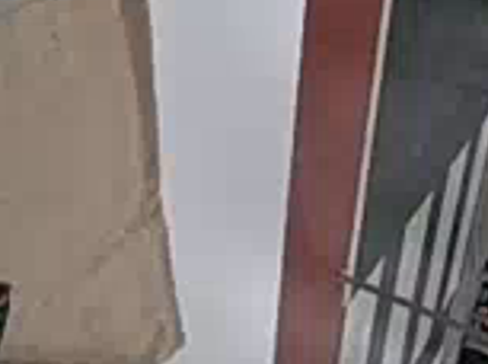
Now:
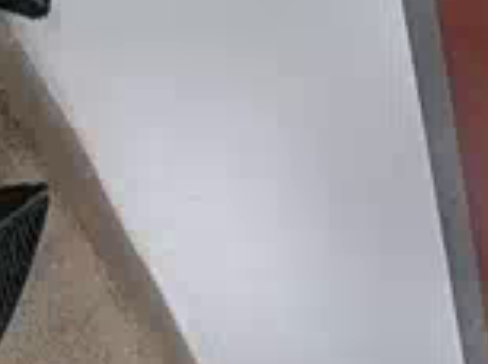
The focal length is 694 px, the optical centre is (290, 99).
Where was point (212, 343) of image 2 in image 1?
[174, 164]
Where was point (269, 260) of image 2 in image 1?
[210, 127]
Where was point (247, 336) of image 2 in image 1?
[189, 168]
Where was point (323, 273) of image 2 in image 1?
[233, 146]
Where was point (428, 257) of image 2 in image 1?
[287, 159]
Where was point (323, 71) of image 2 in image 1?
[262, 25]
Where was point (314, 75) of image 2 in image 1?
[257, 25]
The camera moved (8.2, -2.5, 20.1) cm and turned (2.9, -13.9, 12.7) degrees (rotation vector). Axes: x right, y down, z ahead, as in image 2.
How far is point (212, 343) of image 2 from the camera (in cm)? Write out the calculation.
In image 1: (174, 164)
Lens distortion: small
Without the rotation = (174, 164) rotated by (-2.9, 13.9, -12.7) degrees = (363, 204)
Disparity in x = 363 − 212 = 151 px
Pixels from centre = 363 − 290 = 73 px
Depth = (focal length × move right − pixels from centre × move ahead) / disparity = (694 × 8.2 − 73 × 20.1) / 151 = (5690.8 − 1467.3) / 151 = 4223.5 / 151 = 28.0 cm
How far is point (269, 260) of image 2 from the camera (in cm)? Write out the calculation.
In image 1: (210, 127)
Lens distortion: small
Without the rotation = (210, 127) rotated by (-2.9, 13.9, -12.7) degrees = (390, 161)
Disparity in x = 390 − 269 = 121 px
Pixels from centre = 390 − 290 = 100 px
Depth = (focal length × move right − pixels from centre × move ahead) / disparity = (694 × 8.2 − 100 × 20.1) / 121 = (5690.8 − 2010) / 121 = 3680.8 / 121 = 30.4 cm
